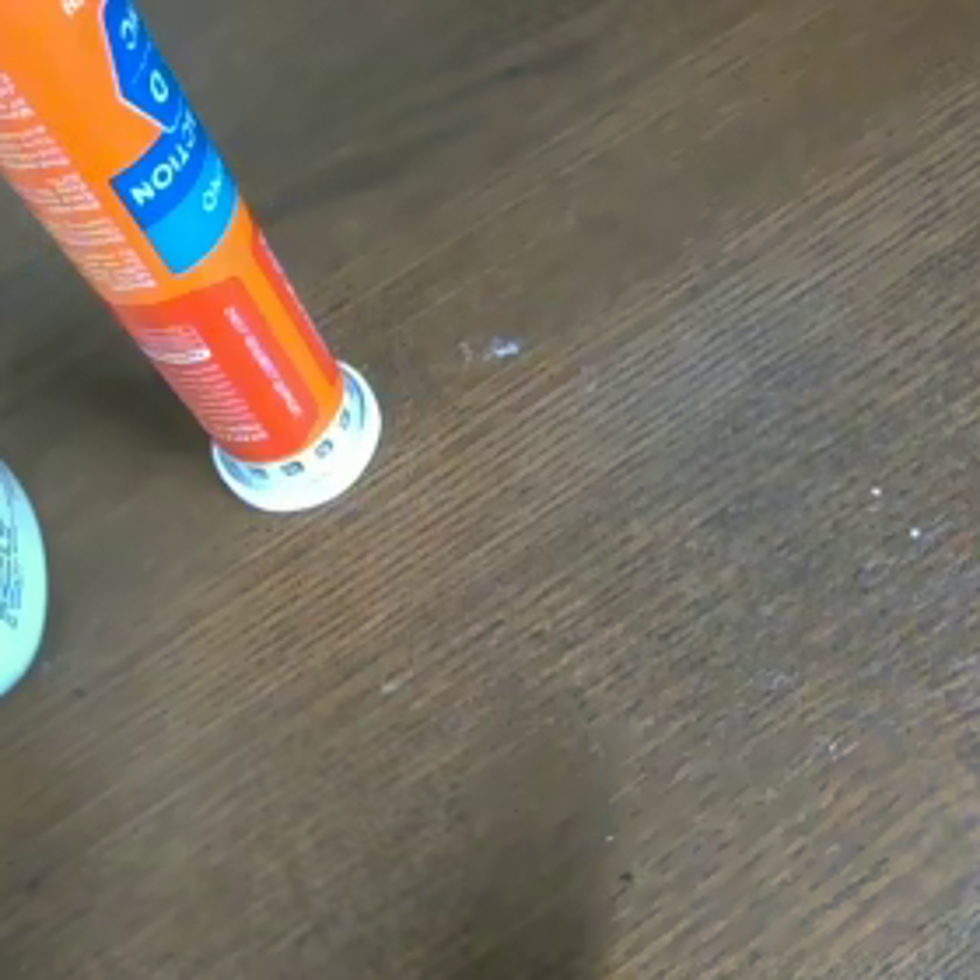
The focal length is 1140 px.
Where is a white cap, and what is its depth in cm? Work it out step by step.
Location: (285, 484)
Opposite edges: (240, 493), (376, 406)
Apparent span = sqrt((376 - 240)**2 + (493 - 406)**2) = 161 px
Actual span ~ 3.2 cm
Depth = focal length * actual span / apparent span = 1140 * 3.2 / 161 = 22.7 cm
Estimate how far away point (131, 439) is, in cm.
24.4
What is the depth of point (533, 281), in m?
0.241
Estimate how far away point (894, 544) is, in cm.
19.5
